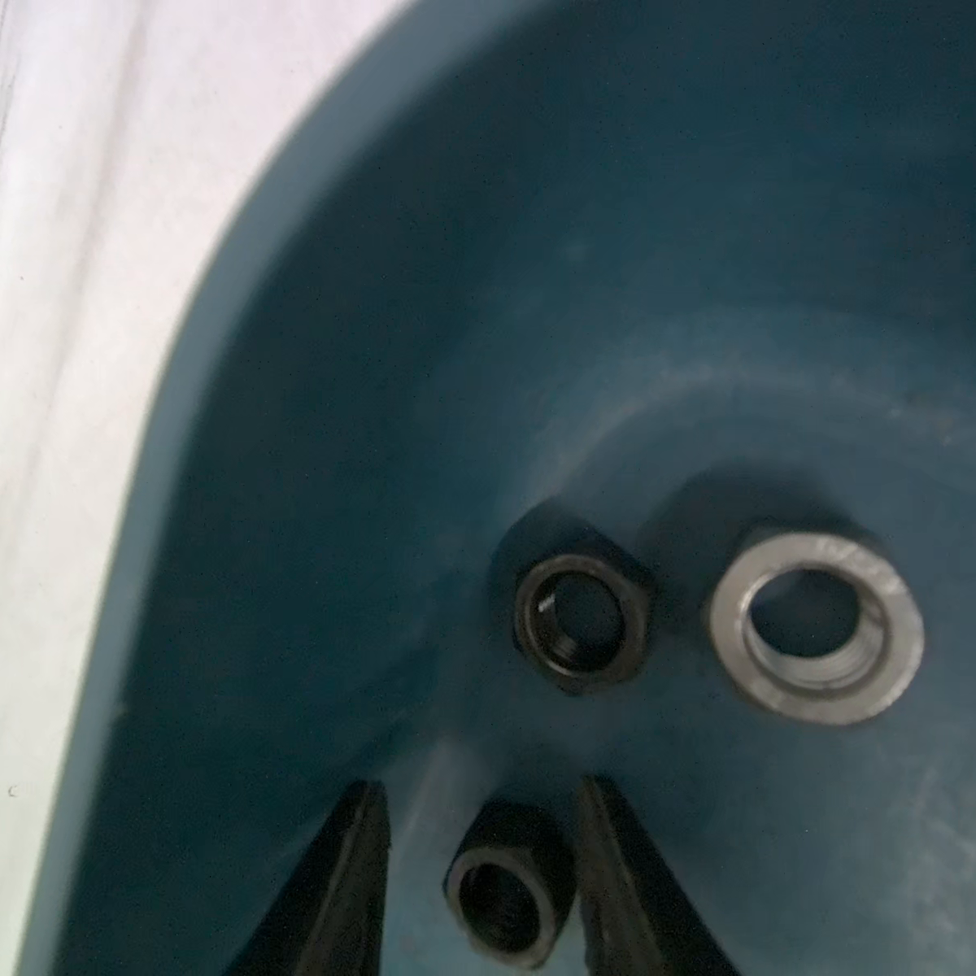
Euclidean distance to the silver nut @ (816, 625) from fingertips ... 6 cm
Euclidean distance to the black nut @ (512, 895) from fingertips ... 2 cm
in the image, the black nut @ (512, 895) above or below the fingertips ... below
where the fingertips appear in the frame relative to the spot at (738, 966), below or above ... above
